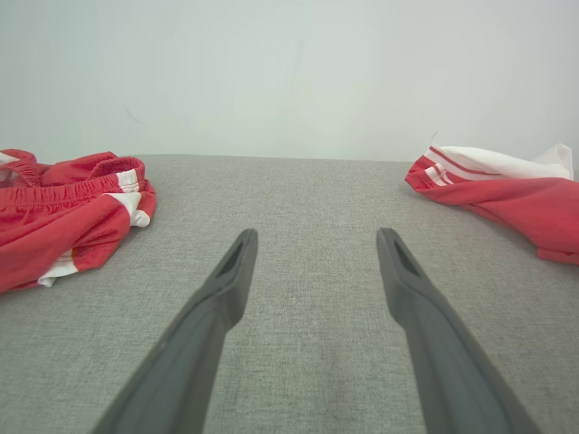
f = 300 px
Is the spot at pixel column 93, row 211 nearer to the camera than the spot at pixel column 243, row 339, or the other way round?
the spot at pixel column 243, row 339
Could you tell me how far apart the spot at pixel column 340, row 384 and the spot at pixel column 220, row 53 really are?
21.4 inches
So how far away from us is the spot at pixel column 320, row 169 in this picture?
15.3 inches
The spot at pixel column 220, row 53 vs the spot at pixel column 549, row 325, which is nearer the lens?
the spot at pixel column 549, row 325
Measure the straight-line distance from the spot at pixel column 549, row 325 to the spot at pixel column 320, row 169.
11.3 inches
So how far away from us is the spot at pixel column 340, row 384 in this picture?
6.2 inches
